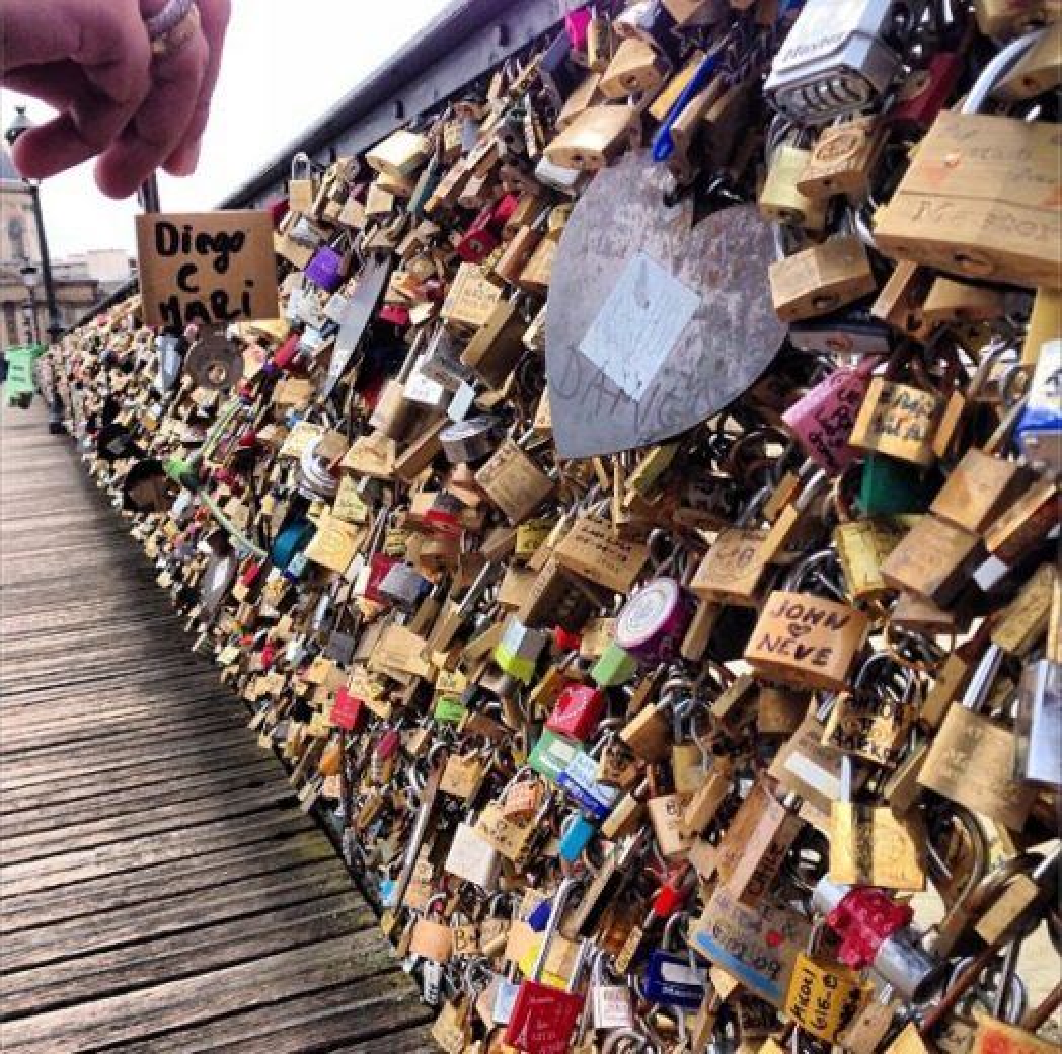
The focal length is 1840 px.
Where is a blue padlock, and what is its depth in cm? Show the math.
Pixel: (588, 787)
Edges: (570, 761), (607, 815)
Size in the image = √((607 − 570)² + (815 − 761)²) = 65 px
True size ≈ 4.0 cm
Depth = focal length × true size ÷ size in the image = 1840 × 4.0 ÷ 65 = 113.2 cm
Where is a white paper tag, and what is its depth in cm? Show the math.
Pixel: (639, 325)
Edges: (613, 382), (663, 268)
Size in the image = √((663 − 613)² + (382 − 268)²) = 124 px
True size ≈ 6.9 cm
Depth = focal length × true size ÷ size in the image = 1840 × 6.9 ÷ 124 = 102.4 cm
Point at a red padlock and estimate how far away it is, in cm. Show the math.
Pixel: (878, 937)
Edges: (819, 880), (933, 990)
Size in the image = √((933 − 819)² + (990 − 880)²) = 158 px
True size ≈ 7.4 cm
Depth = focal length × true size ÷ size in the image = 1840 × 7.4 ÷ 158 = 86.2 cm
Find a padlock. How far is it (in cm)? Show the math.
Pixel: (977, 755)
Edges: (985, 813), (988, 647)
Size in the image = √((988 − 985)² + (813 − 647)²) = 166 px
True size ≈ 7.1 cm
Depth = focal length × true size ÷ size in the image = 1840 × 7.1 ÷ 166 = 78.7 cm
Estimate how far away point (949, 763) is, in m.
0.799
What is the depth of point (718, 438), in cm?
100.2
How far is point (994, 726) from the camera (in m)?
0.789
